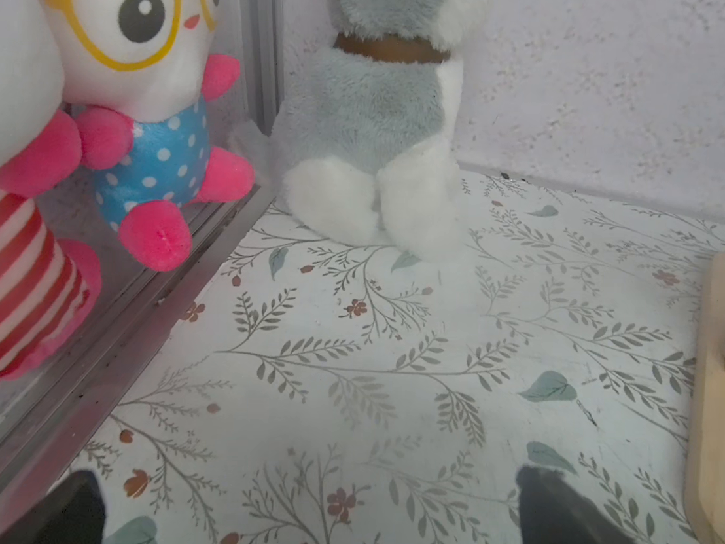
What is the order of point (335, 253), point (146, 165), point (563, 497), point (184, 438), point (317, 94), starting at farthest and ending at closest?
1. point (335, 253)
2. point (317, 94)
3. point (146, 165)
4. point (184, 438)
5. point (563, 497)

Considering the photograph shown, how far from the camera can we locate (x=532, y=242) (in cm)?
34.0

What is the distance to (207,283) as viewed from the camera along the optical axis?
0.969 ft

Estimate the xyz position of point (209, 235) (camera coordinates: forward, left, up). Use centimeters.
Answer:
(31.4, 11.4, 2.6)

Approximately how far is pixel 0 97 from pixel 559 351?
28.9 cm

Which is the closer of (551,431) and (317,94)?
(551,431)

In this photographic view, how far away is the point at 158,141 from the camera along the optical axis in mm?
241

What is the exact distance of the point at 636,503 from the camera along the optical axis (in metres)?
0.22

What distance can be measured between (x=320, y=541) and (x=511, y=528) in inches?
3.28

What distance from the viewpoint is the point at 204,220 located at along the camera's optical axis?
0.31m

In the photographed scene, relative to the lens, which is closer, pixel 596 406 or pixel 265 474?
pixel 265 474

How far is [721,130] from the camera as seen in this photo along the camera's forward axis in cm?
38.1

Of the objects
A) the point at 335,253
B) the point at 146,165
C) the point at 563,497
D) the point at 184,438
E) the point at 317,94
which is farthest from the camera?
the point at 335,253

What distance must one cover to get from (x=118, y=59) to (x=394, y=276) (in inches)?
7.97

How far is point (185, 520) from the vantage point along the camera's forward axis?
196 millimetres

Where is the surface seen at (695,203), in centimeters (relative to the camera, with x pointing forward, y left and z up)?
(42.3, -29.8, 6.0)

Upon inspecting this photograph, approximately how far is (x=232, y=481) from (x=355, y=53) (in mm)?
238

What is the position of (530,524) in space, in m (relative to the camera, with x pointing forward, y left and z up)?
(0.105, -0.036, -0.052)

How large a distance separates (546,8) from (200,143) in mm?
296

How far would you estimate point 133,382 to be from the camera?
0.24 m

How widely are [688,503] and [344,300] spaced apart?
0.19m

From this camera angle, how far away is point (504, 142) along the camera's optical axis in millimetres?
436

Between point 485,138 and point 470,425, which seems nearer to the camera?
point 470,425
